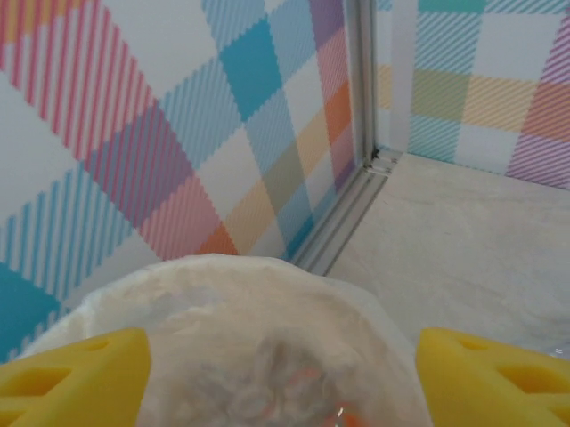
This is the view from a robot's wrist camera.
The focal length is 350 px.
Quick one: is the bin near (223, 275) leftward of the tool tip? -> yes
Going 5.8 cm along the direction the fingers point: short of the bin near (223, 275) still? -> yes
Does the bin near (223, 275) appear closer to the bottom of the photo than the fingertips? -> no
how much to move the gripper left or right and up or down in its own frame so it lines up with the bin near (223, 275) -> 3.8 cm left, 6.7 cm down
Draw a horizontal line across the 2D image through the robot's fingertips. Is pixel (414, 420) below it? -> yes
